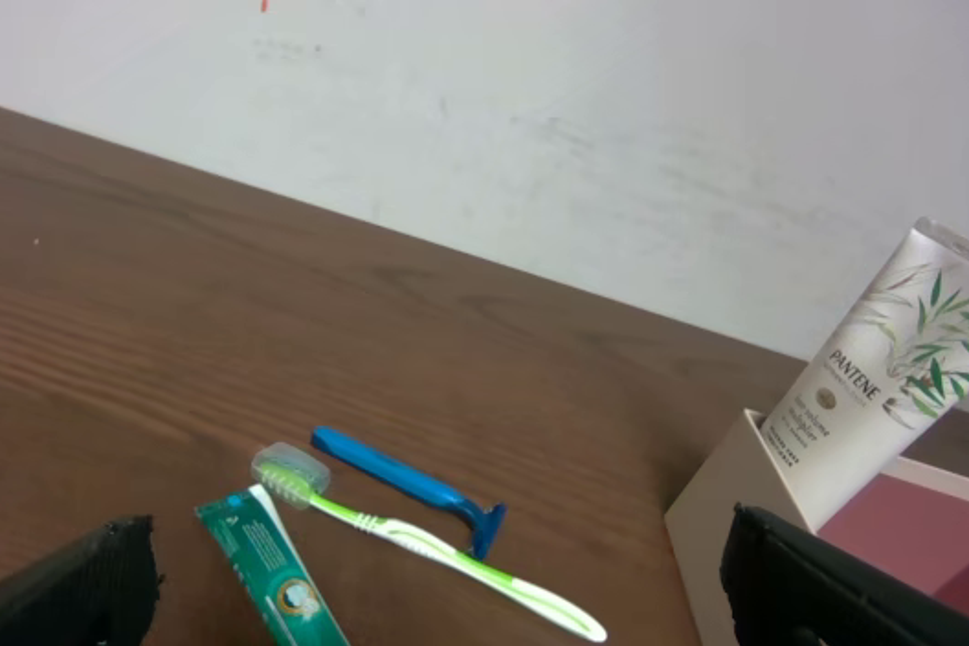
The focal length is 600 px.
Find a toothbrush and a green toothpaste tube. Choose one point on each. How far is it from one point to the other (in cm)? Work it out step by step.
Toothbrush: pixel (279, 478), depth: about 29.4 cm
Green toothpaste tube: pixel (243, 522), depth: about 26.9 cm
Gap in the image plane: about 1.7 cm
Depth gap = 29.4 - 26.9 = 2.5 cm
Distance = sqrt(gap in the image plane^2 + depth gap^2) = sqrt(1.7^2 + 2.5^2) = 3.0 cm
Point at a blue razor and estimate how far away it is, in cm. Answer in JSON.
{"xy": [336, 443], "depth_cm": 32.7}
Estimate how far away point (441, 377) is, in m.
0.425
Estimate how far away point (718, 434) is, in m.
0.471
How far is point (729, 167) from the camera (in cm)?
55.5
